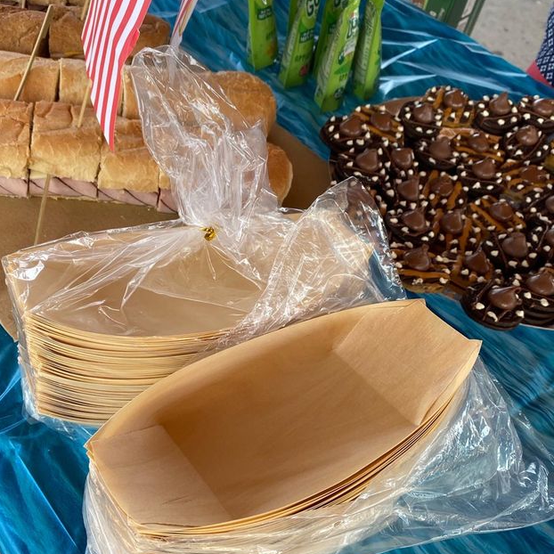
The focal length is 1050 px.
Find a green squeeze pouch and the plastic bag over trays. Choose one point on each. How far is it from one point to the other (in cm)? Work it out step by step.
Green squeeze pouch: at (260, 1), depth ~ 90.3 cm
Plastic bag over trays: at (185, 260), depth ~ 69.5 cm
Difference in the image plane ~ 24.5 cm
Depth difference = 90.3 - 69.5 = 20.8 cm
Distance = sqrt(difference in the image plane**2 + depth difference**2) = sqrt(24.5**2 + 20.8**2) = 32.1 cm
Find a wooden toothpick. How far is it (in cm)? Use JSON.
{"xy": [35, 50], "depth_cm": 76.0}
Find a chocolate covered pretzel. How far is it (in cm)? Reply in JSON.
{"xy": [494, 305], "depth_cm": 75.8}
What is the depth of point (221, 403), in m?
0.642
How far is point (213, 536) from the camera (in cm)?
55.6
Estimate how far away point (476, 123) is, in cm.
86.1
